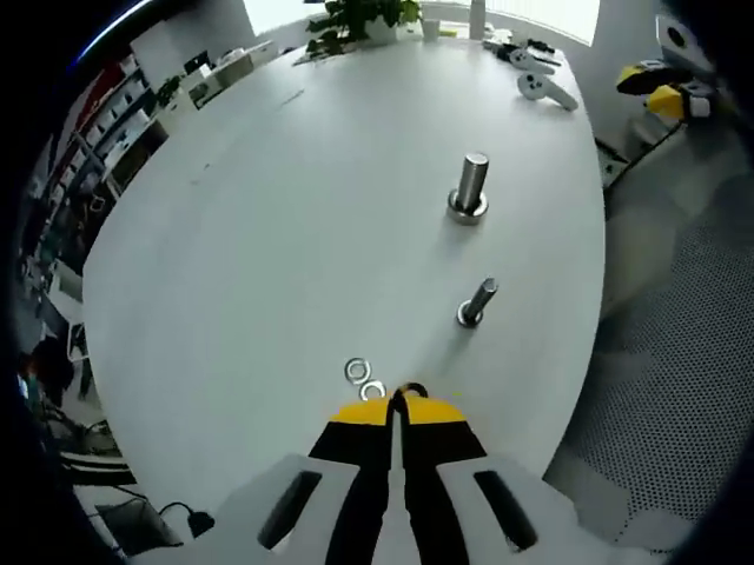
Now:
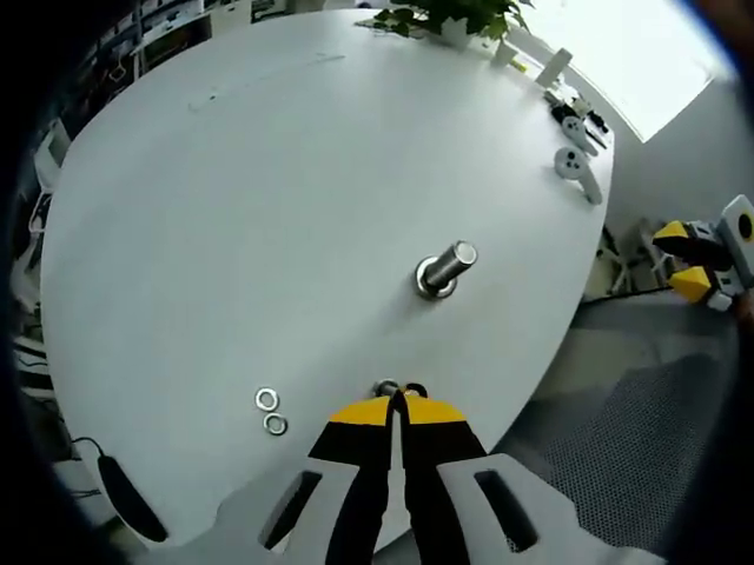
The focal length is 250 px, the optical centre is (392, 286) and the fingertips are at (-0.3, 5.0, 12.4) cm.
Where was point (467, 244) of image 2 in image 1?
[475, 153]
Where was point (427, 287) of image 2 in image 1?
[462, 211]
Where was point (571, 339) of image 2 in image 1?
[613, 232]
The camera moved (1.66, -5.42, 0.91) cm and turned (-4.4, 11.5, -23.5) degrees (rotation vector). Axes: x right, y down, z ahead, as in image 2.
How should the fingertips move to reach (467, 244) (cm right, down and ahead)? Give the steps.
In image 1: (475, 153)
Lens distortion: too large to triangulate
Estimated depth ≈ 15.8 cm
Right of the camera ≈ 4.9 cm
Down from the camera ≈ -2.8 cm
From the fingertips = (right, down, depth) − fingertips = (4.9, -2.8, 15.8) − (-0.3, 5.0, 12.4) = (5.2, -7.8, 3.4) cm
Between the fingers? no
